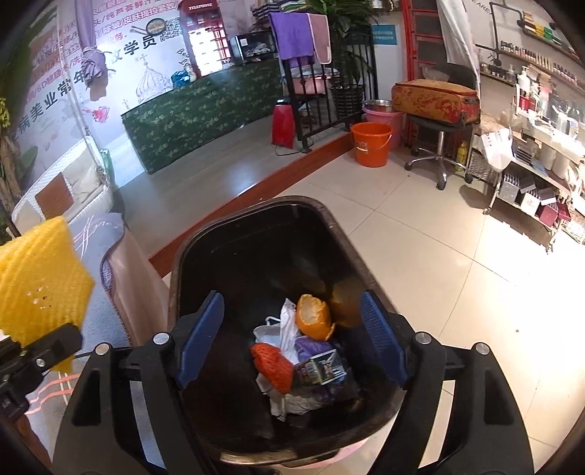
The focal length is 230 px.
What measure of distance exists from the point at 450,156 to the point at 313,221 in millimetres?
1610

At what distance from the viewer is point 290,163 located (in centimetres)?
141.3

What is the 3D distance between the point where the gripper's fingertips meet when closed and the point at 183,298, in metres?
0.177

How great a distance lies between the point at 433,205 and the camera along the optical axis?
110.5 cm

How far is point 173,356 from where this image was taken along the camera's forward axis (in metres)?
0.068

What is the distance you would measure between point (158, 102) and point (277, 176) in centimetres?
159.8

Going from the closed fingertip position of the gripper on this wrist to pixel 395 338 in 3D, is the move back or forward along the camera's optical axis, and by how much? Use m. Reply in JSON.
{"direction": "back", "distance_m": 0.053}

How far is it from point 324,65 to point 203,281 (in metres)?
1.575

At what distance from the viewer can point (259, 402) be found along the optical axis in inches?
12.44

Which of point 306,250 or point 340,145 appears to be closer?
point 306,250

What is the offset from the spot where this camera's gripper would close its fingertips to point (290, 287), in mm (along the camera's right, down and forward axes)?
(-8, 60, 301)

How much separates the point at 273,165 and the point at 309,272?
1.197 meters

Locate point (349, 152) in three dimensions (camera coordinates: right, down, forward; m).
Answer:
(0.445, -0.688, 1.696)

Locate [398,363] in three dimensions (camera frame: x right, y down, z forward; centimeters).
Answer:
(3.8, 4.7, 6.7)

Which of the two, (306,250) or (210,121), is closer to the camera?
(306,250)

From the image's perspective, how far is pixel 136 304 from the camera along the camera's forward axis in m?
0.247

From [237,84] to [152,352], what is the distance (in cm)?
274.2

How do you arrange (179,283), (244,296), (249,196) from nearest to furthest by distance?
(179,283) → (244,296) → (249,196)

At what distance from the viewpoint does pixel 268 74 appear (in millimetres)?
2217

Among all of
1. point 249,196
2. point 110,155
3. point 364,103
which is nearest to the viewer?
point 249,196

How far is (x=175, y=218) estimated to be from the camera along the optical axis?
123.9cm

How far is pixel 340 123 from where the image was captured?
1584mm

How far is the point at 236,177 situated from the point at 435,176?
4.466ft

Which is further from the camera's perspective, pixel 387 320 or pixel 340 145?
pixel 340 145

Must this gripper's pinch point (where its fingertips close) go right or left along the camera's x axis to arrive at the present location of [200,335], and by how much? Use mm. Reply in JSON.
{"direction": "left", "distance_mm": 42}

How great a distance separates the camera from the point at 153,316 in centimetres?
29.1

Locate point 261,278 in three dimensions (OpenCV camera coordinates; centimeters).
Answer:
(-5.8, 7.3, 39.5)
